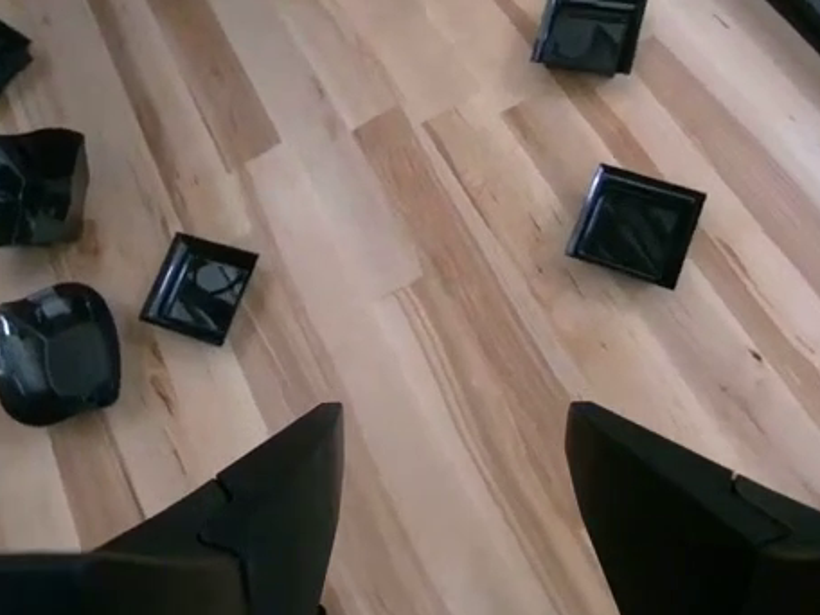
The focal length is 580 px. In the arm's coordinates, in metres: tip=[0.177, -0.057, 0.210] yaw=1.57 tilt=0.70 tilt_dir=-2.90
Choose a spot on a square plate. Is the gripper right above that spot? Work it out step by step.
Square plate: pixel (207, 268)
Going straight down, the gripper lands at: (509, 483)
Gap right in the image ≈ -0.182 m
Gap up in the image ≈ 0.132 m
Image right, in the arm's axes = (cos(yaw), sin(yaw)) = (cos(1.57), sin(1.57)) = (0.001, 1.000)
Image up, in the arm's axes = (-sin(yaw), cos(yaw)) = (-1.000, 0.001)
Move = gap right * image right + gap up * image up = -0.182 * (0.001, 1.000) + 0.132 * (-1.000, 0.001) = (-0.132, -0.182) m
Goal = tip + move = (0.177, -0.057) + (-0.132, -0.182) = (0.045, -0.239) m
Distance to move = sqrt((-0.132)^2 + (-0.182)^2) = 0.225 m
Lined up (within 0.02 m)? 0.225 >= 0.02, so no
